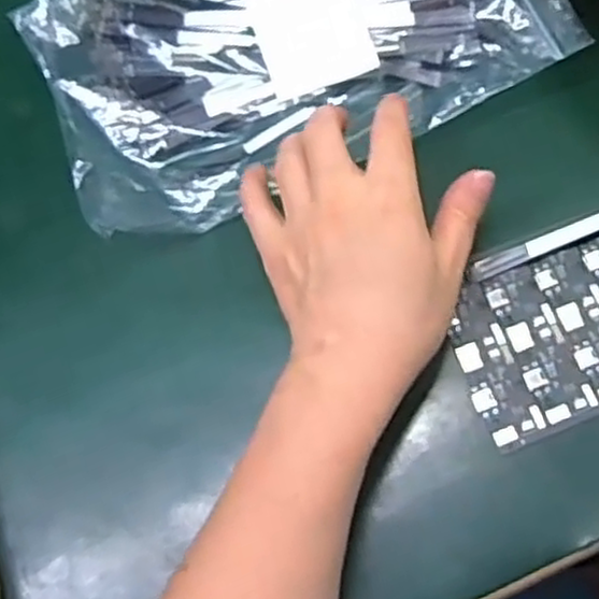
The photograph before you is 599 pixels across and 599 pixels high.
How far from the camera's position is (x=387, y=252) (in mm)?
264

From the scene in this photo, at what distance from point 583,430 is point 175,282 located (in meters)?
0.176

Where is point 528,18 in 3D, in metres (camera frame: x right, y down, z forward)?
(0.101, -0.124, 0.324)

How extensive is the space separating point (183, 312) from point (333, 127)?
0.339 ft

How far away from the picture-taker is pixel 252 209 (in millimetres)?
300

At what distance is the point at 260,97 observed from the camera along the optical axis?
0.352 meters

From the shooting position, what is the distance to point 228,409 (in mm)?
313

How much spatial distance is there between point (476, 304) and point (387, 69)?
0.119 metres

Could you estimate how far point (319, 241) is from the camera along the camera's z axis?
0.902ft

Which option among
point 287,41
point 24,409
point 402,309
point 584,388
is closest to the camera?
point 402,309

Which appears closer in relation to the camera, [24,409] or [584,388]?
[584,388]

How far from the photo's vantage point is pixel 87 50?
36.0cm

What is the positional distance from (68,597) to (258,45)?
0.793ft

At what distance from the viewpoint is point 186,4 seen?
0.366 meters

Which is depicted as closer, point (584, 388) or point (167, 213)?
point (584, 388)

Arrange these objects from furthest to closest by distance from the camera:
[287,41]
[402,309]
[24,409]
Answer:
[287,41]
[24,409]
[402,309]

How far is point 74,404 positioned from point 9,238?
8.6 centimetres

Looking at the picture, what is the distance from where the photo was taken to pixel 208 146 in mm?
352

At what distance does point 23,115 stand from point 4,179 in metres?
0.035

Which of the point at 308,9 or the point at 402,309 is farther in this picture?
the point at 308,9

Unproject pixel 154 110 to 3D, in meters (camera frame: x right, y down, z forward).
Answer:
(-0.065, -0.086, 0.352)

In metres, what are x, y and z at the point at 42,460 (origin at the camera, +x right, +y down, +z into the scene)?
(-0.098, 0.061, 0.317)

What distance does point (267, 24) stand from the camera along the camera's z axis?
1.179 ft
